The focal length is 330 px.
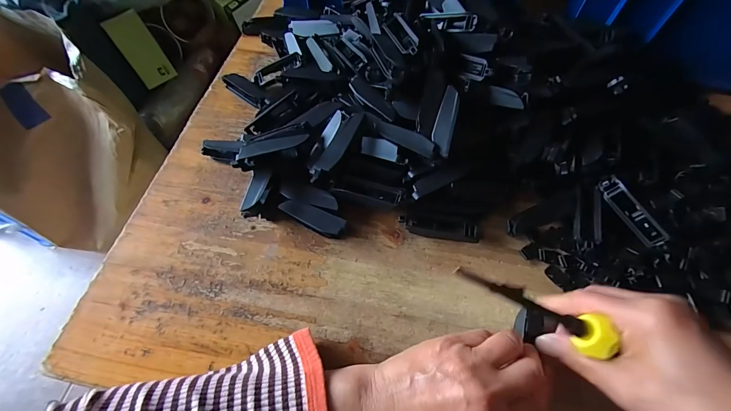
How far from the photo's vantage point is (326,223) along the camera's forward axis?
30.4 cm

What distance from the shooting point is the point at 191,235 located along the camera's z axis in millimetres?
319

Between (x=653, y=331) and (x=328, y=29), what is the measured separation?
0.410 meters

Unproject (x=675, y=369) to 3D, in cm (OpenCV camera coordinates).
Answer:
(16.3, 8.6, 17.4)

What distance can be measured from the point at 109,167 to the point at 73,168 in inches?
3.80

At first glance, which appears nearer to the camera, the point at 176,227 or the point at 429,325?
the point at 429,325

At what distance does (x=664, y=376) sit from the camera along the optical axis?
0.176m

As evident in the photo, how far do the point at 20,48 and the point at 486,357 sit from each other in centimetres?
114.4

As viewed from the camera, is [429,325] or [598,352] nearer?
[598,352]

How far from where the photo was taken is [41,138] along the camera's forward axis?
2.421 feet

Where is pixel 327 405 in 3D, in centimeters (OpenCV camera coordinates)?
(-2.4, 12.3, 20.4)

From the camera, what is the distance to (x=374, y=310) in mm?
284

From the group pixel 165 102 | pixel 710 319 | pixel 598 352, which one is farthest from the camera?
pixel 165 102

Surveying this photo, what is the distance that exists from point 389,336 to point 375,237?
91mm

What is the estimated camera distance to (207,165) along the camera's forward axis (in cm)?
36.0

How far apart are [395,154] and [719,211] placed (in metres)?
0.298

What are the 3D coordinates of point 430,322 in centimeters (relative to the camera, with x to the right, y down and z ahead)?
(5.5, 10.0, 28.0)

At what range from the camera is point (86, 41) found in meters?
0.858

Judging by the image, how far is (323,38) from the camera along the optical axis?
399 millimetres

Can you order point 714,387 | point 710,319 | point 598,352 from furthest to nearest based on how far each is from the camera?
point 710,319 > point 598,352 > point 714,387

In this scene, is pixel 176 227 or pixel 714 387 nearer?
pixel 714 387

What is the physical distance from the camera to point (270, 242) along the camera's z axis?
12.40 inches
